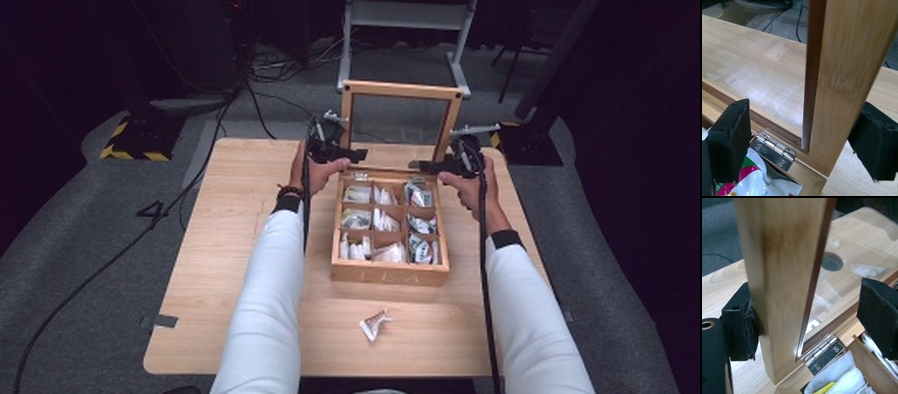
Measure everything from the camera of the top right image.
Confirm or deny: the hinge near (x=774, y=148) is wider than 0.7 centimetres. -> Yes
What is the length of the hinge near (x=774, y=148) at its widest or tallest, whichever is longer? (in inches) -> Somewhere around 1.5 inches.
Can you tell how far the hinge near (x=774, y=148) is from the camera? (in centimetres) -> 14.5 centimetres from the camera.
